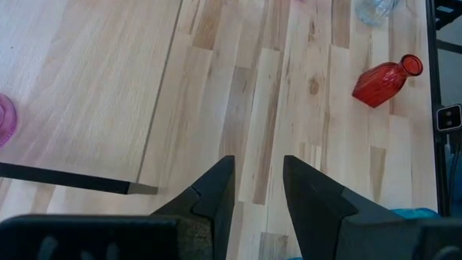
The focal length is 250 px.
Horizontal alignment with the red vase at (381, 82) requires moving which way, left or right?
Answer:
right
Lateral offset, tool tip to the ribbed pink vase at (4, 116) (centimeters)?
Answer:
22.4 centimeters to the left or so.
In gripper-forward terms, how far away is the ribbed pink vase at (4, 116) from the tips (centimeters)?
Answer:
I'd say 11.5 centimeters.
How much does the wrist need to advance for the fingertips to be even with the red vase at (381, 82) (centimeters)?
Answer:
About 32.8 centimeters along the axis.
